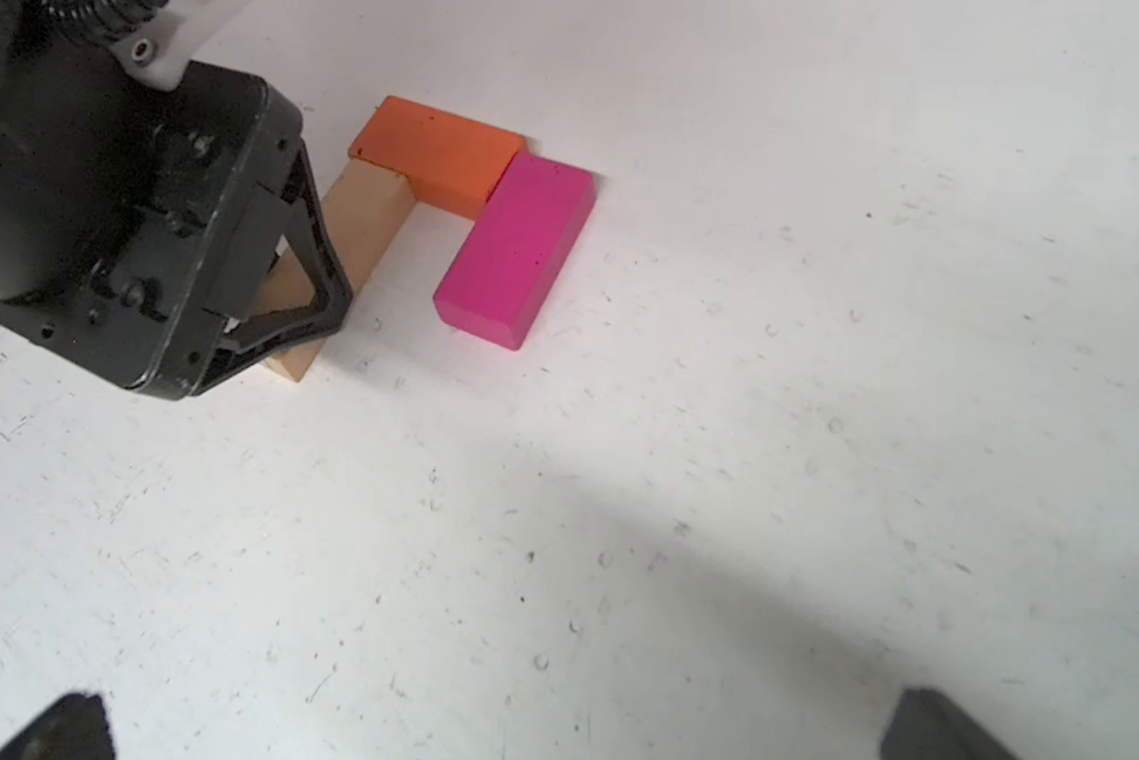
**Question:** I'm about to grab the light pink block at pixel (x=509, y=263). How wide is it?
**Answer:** 3.1 cm.

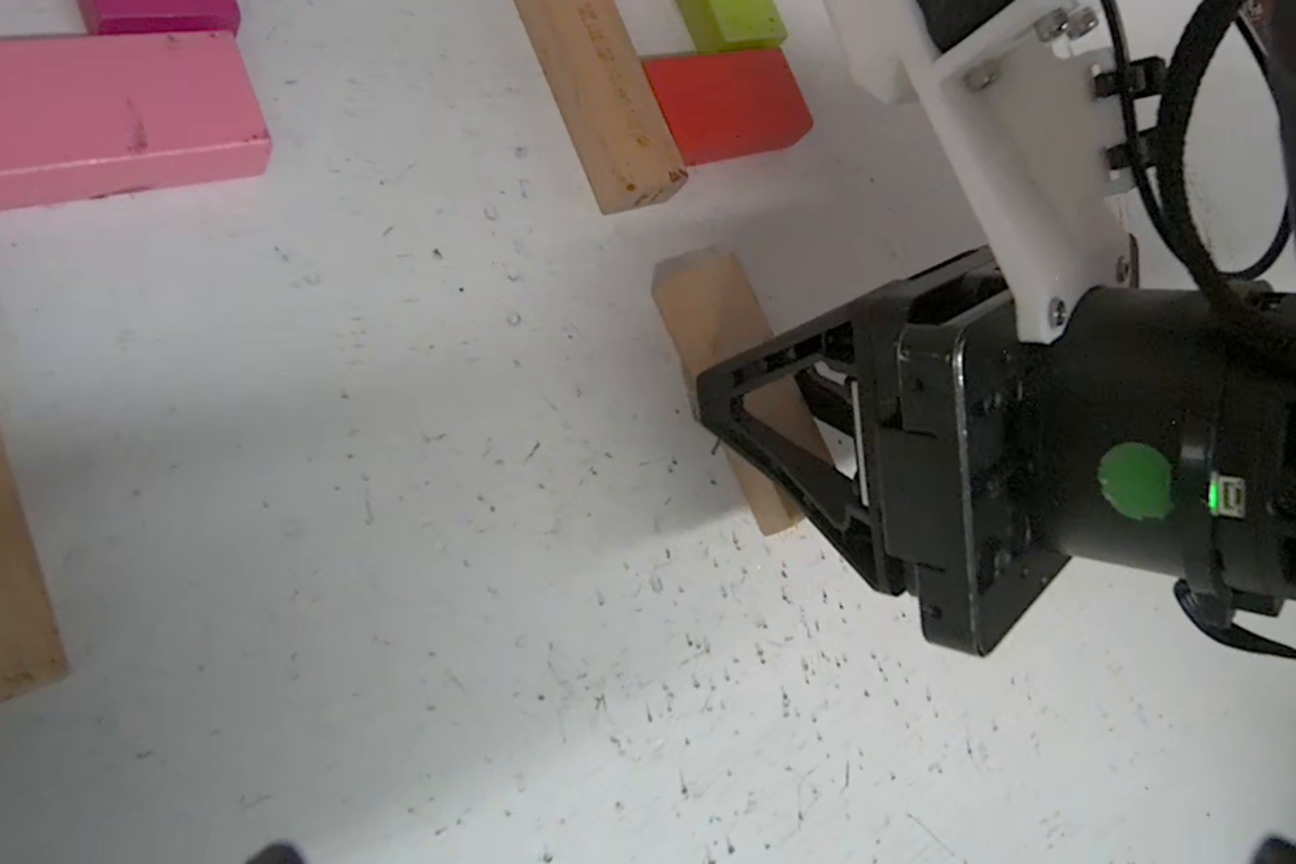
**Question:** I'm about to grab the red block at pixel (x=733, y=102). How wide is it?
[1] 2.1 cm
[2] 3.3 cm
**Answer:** 2

